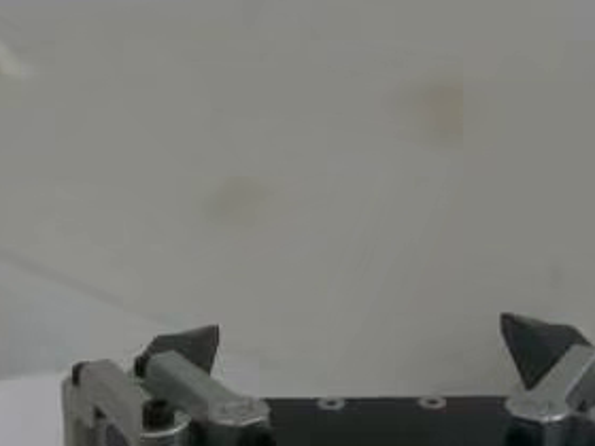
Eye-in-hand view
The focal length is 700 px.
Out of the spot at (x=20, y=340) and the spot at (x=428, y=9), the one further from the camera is the spot at (x=428, y=9).
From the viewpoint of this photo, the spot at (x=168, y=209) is 0.690 m away.
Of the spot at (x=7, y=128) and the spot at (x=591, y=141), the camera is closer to the spot at (x=7, y=128).
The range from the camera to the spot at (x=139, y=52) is 0.662 m.
